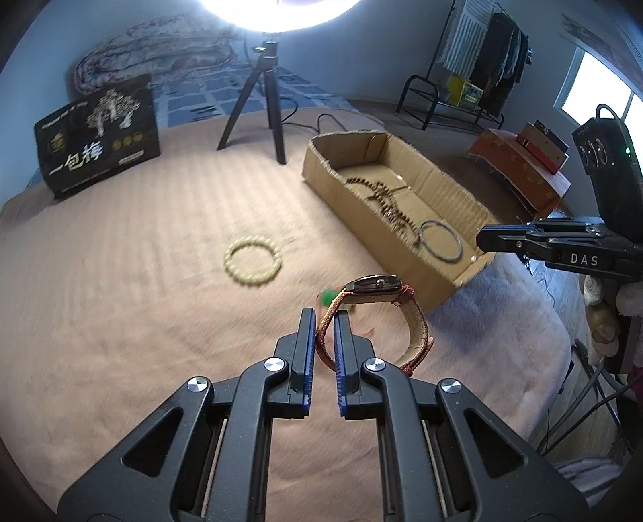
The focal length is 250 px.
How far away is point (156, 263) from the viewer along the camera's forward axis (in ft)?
0.730

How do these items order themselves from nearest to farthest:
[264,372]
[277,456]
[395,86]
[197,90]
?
[264,372], [277,456], [197,90], [395,86]

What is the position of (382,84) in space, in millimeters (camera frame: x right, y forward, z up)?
(505, 1694, 1425)

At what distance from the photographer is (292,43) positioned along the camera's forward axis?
45.76 inches

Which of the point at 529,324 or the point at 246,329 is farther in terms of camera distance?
the point at 529,324

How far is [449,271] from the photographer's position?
284 millimetres

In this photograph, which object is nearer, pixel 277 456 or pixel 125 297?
pixel 277 456

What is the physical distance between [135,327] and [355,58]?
2.009 meters

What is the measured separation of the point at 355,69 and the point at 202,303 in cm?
197.5

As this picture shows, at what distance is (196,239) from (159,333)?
11.3 centimetres

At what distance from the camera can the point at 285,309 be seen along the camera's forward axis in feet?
0.732

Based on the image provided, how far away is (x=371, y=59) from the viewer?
146.1cm

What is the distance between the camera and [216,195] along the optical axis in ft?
0.987

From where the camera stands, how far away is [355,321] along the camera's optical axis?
22.9 cm

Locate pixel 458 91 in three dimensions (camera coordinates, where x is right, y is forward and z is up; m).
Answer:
(1.142, 1.512, 1.359)

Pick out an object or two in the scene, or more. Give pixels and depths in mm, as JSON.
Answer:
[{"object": "wristwatch", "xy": [375, 287], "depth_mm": 121}, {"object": "bed", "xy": [140, 321], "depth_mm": 181}]

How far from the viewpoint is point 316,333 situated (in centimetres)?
11.4
